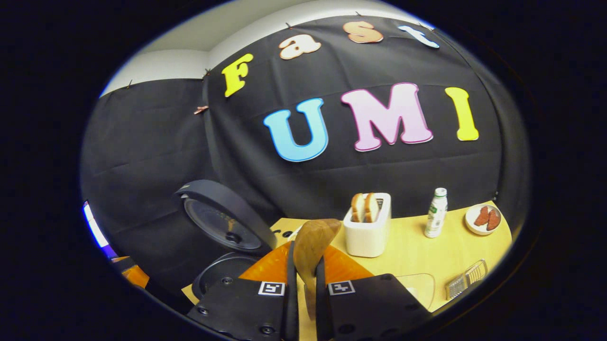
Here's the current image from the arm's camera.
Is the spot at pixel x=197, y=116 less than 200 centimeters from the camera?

Yes.

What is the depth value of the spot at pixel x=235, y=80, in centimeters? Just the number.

76.5

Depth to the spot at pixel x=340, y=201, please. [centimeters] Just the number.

73.5

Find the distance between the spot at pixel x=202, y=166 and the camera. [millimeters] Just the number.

1041

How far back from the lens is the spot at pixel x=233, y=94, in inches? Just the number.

31.8

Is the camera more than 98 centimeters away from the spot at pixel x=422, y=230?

No.

